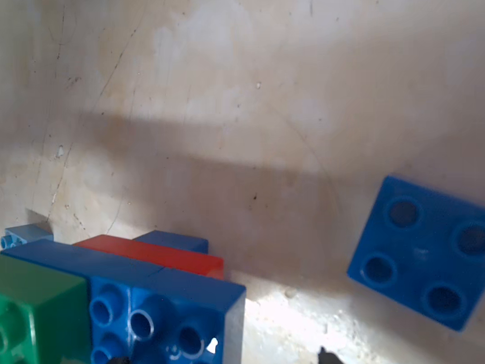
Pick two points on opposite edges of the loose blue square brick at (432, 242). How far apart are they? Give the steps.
Physical size ≈ 3.1 cm
Endpoints: (402, 305), (454, 197)
Size in the image = √((454 − 402)² + (305 − 197)²) = 120 px
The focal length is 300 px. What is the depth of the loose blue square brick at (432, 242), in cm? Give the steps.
Depth = focal length × physical size / size in the image = 300 × 3.1 / 120 = 7.8 cm
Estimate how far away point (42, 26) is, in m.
0.206
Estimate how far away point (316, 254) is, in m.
0.123
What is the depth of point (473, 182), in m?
0.093
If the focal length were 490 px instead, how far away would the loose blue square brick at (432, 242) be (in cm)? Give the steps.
Depth = focal length × physical size / size in the image = 490 × 3.1 / 120 = 12.7 cm
